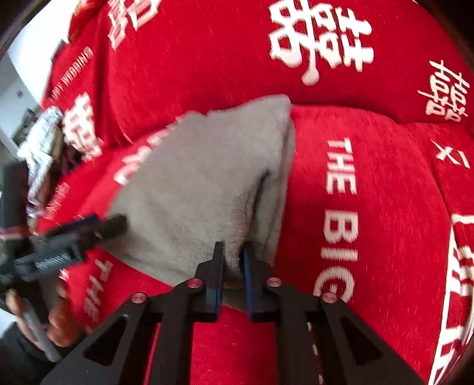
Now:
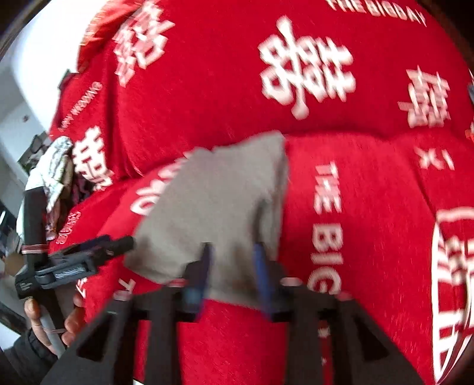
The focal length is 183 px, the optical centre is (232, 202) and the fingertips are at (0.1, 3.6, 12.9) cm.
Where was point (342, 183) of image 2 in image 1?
[357, 162]
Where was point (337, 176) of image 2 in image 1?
[351, 153]
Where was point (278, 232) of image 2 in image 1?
[282, 213]
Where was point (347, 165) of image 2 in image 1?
[363, 144]
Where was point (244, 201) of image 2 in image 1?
[240, 172]
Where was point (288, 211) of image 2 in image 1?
[294, 187]
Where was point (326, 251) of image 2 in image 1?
[338, 244]
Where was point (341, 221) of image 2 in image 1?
[357, 207]
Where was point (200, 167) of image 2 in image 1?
[190, 133]
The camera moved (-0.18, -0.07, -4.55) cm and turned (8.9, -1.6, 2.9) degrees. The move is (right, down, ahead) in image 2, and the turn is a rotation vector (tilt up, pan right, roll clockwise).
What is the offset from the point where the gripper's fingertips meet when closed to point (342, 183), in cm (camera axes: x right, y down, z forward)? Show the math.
Match in image 1: (357, 162)
Lens distortion: too large to triangulate
Estimated depth ~ 23.0 cm
Right of the camera ~ 15.9 cm
Down from the camera ~ -2.7 cm
From the fingertips = (right, down, depth) - fingertips = (15.9, -2.7, 23.0) - (0.1, 3.6, 12.9) = (15.8, -6.3, 10.1) cm
Would closing now pinch that exact spot? no
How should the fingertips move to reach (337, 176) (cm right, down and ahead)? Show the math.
Match in image 1: (351, 153)
Lens distortion: too large to triangulate
Estimated depth ~ 24.3 cm
Right of the camera ~ 15.9 cm
Down from the camera ~ -3.9 cm
From the fingertips = (right, down, depth) - fingertips = (15.9, -3.9, 24.3) - (0.1, 3.6, 12.9) = (15.8, -7.5, 11.4) cm
Would closing now pinch that exact spot? no
